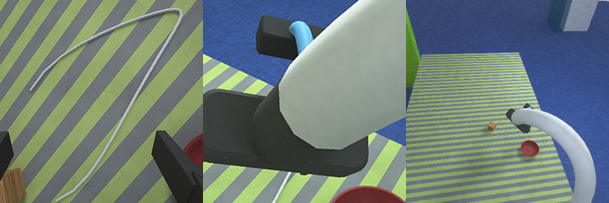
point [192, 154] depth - 19.0 cm.
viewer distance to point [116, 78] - 21.7 cm.
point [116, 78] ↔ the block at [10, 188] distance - 19.7 cm.
